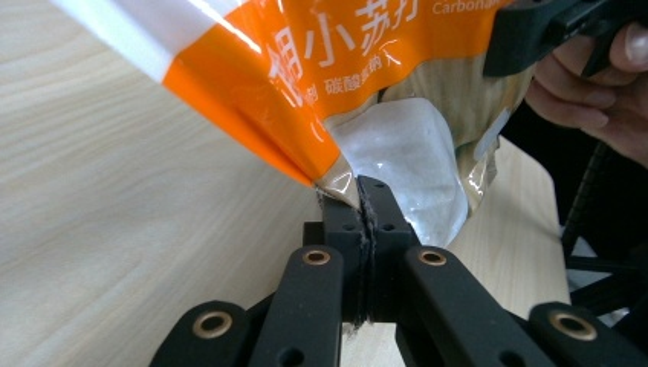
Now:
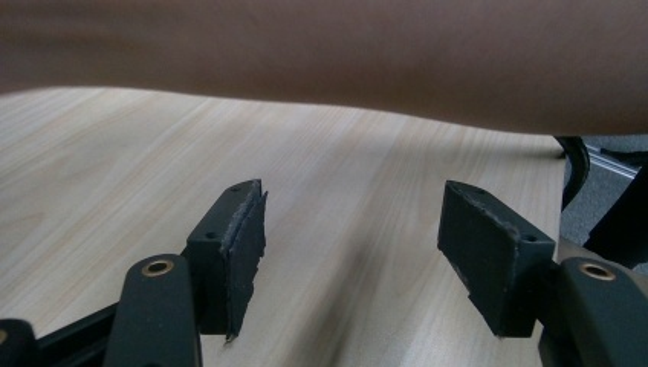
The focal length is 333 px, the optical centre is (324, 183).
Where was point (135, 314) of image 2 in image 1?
on the gripper
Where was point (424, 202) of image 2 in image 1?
out of view
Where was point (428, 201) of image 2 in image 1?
out of view
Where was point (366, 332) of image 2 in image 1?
out of view
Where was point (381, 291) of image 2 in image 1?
out of view
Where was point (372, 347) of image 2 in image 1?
out of view
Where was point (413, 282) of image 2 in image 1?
out of view
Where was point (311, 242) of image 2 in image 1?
out of view
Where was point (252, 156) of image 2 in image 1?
out of view
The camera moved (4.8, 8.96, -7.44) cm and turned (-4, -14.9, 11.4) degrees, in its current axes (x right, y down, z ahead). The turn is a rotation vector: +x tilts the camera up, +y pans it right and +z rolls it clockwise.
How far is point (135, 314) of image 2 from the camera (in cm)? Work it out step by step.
Same point in image 1: it moves with the camera, so can't triangulate
Estimated depth ≈ 5.4 cm
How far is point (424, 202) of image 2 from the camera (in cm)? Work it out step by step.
Same point in image 1: out of view, so can't triangulate
Estimated depth ≈ 18.8 cm
